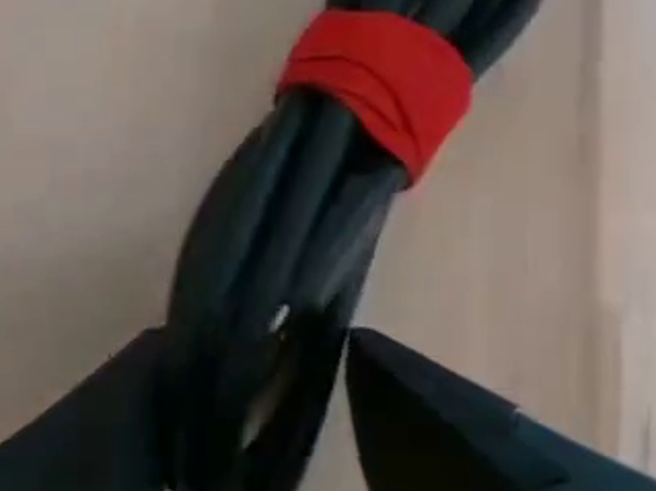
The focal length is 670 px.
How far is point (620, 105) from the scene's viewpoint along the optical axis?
0.15 metres

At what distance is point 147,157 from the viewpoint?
0.369 ft

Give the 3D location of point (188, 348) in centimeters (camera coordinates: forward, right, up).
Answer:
(8.2, -1.8, -1.3)

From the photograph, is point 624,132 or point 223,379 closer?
point 223,379

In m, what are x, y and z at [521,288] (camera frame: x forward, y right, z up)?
(0.134, 0.035, -0.008)

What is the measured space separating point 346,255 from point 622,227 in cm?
7.5

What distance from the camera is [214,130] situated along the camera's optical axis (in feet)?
0.38

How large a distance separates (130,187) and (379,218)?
43 mm

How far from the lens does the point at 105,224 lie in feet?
0.36

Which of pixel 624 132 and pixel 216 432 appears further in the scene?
pixel 624 132

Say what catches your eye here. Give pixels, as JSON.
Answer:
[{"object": "red band", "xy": [375, 87]}]

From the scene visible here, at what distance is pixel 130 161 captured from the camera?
0.11m

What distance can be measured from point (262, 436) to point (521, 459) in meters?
0.04

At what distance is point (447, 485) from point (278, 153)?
0.04 m

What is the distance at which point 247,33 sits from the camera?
121 millimetres

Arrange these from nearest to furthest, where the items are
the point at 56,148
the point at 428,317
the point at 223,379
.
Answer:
the point at 223,379 < the point at 56,148 < the point at 428,317

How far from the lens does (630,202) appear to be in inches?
5.68

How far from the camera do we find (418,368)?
92 millimetres
